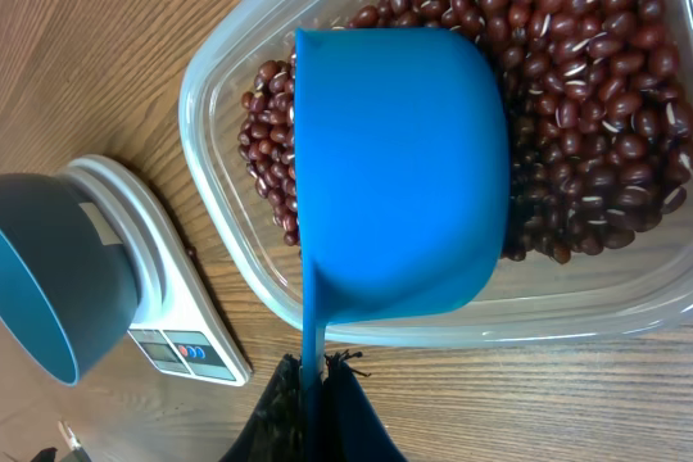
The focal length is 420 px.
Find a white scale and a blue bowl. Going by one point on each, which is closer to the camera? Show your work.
White scale: pixel (179, 333), depth ~ 35.5 cm
Blue bowl: pixel (41, 250), depth ~ 24.6 cm
Comparison: 24.6 < 35.5
Closer: blue bowl
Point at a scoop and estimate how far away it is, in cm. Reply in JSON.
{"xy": [401, 135], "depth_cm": 9.1}
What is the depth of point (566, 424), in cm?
20.0
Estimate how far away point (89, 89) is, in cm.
31.6
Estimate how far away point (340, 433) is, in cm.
6.1
